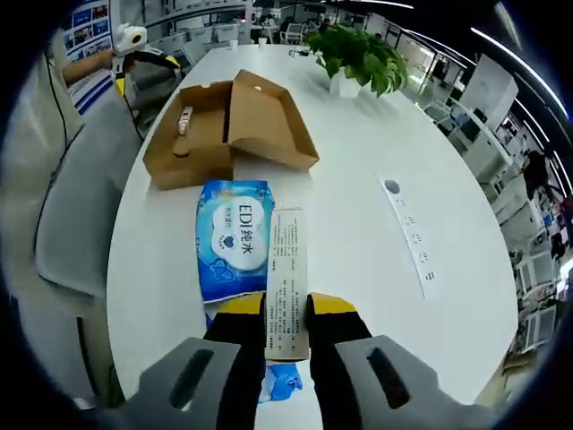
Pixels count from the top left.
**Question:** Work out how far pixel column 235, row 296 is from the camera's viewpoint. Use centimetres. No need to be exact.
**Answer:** 19cm.

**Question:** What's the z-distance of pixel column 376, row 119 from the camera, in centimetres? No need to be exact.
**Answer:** 53cm.

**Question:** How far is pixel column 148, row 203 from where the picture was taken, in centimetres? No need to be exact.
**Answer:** 29cm.

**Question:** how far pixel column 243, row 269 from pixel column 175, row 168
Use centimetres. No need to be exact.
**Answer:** 20cm.

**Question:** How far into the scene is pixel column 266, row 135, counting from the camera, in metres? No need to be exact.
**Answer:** 0.34m.

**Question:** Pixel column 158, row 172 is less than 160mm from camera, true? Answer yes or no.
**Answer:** No.

